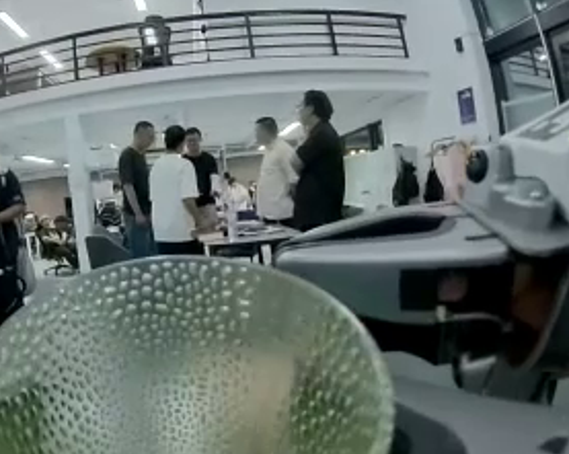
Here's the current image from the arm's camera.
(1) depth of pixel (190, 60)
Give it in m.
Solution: Roughly 4.21 m.
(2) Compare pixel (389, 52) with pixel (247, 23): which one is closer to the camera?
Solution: Pixel (247, 23).
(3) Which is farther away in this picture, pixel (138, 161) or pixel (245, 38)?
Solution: Pixel (245, 38).
